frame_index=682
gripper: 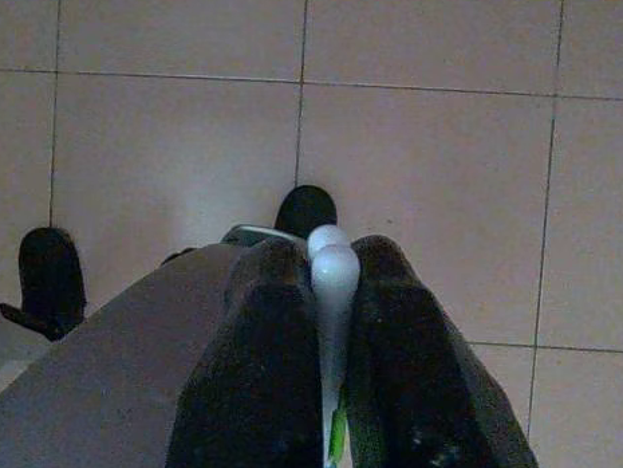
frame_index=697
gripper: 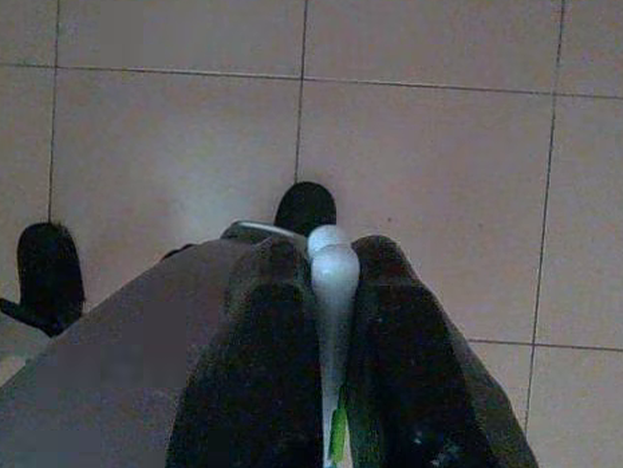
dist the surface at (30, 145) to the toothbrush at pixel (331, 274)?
Approx. 65.1 cm
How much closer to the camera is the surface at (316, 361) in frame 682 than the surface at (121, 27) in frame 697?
55.0 cm
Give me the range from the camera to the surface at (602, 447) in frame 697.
Approx. 69.6 cm
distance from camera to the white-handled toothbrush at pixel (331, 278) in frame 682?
Approx. 8.2 cm
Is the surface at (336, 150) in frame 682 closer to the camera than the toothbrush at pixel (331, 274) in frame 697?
No
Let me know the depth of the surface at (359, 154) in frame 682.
Approx. 64.3 cm
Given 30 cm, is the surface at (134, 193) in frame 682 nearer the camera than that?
No
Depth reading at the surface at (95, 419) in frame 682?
Approx. 11.1 cm
